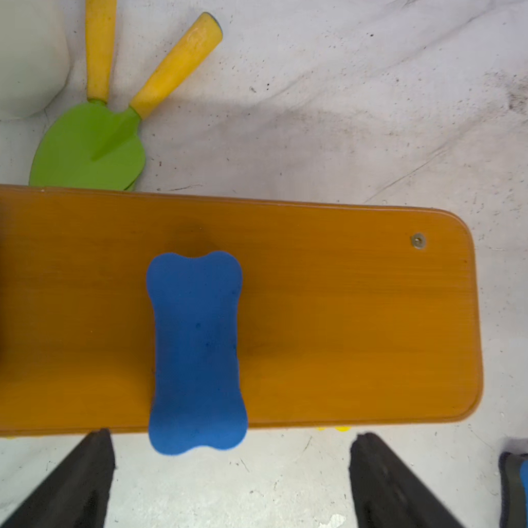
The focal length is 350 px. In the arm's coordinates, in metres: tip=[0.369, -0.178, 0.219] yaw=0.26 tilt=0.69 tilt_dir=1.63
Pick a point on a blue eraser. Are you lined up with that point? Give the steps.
Blue eraser: pixel (198, 413)
Where the gripper would land if it went straight down: (221, 420)
Error right in the image: about -0.009 m
Error up in the image: about 0.002 m
Image right, in the arm's axes = (cos(yaw), sin(yaw)) = (cos(0.26), sin(0.26)) = (0.966, 0.257)
Image up, in the arm's axes = (-sin(yaw), cos(yaw)) = (-0.257, 0.966)
Move = error right * image right + error up * image up = -0.009 * (0.966, 0.257) + 0.002 * (-0.257, 0.966) = (-0.009, 0.000) m
New position = tip + move = (0.369, -0.178) + (-0.009, 0.000) = (0.360, -0.178) m
Distance to move = sqrt((-0.009)^2 + 0.000^2) = 0.009 m
Lined up (within 0.02 m)? 0.009 < 0.02, so yes
